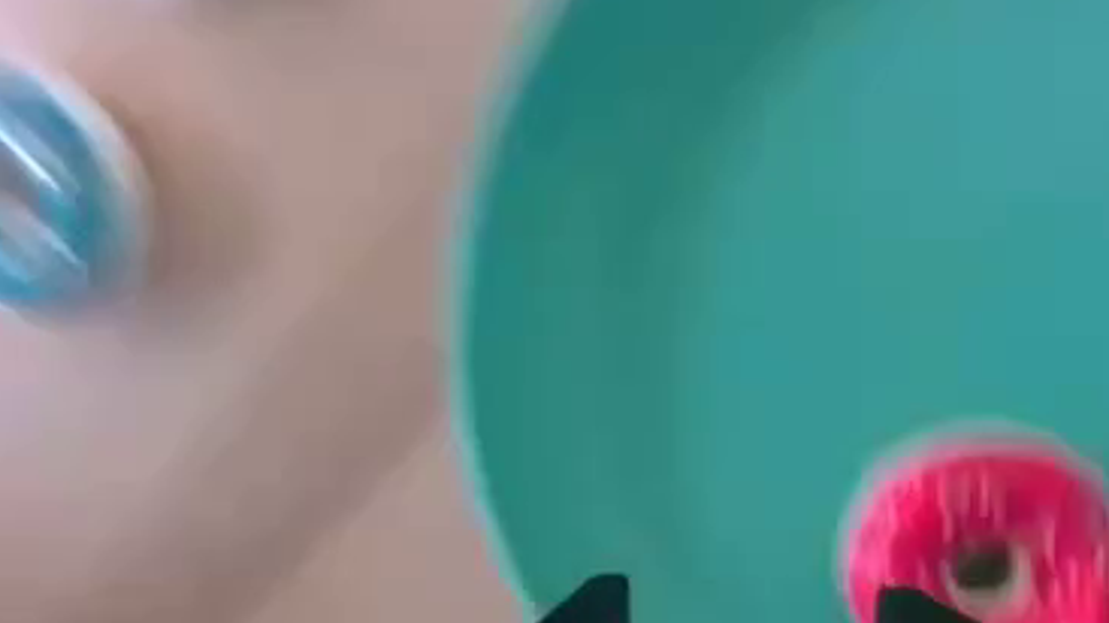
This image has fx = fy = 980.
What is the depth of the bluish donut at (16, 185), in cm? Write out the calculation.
True span ≈ 5.5 cm
Edges: (22, 68), (22, 309)
Span in the image = 309 − 68 = 241 px
Distance from the camera = focal length × true span ÷ span in the image = 980 × 5.5 ÷ 241 = 22.4 cm
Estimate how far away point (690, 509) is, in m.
0.199
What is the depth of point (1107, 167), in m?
0.180
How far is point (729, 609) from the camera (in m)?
0.199
